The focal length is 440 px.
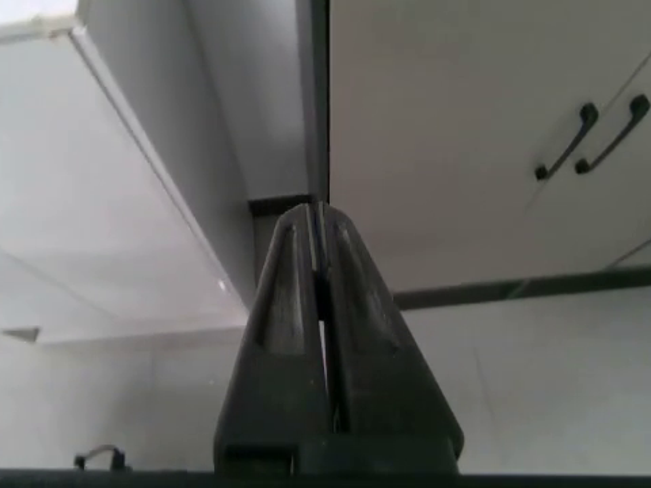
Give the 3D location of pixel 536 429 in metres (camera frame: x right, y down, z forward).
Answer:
(0.460, 0.408, 1.023)

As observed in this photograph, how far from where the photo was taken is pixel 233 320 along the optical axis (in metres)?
0.971

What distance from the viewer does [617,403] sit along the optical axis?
105.3cm

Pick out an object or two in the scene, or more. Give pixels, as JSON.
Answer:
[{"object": "white cabinet", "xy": [14, 176]}]

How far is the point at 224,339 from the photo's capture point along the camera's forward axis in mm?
1016

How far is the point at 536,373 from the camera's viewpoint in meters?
1.062

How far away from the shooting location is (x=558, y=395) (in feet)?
3.443

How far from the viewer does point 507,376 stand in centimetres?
105.7

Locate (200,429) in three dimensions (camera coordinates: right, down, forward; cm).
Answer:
(-27.5, 40.4, 94.5)

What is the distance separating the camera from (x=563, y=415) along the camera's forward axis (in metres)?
1.036

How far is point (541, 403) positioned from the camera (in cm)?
104.2
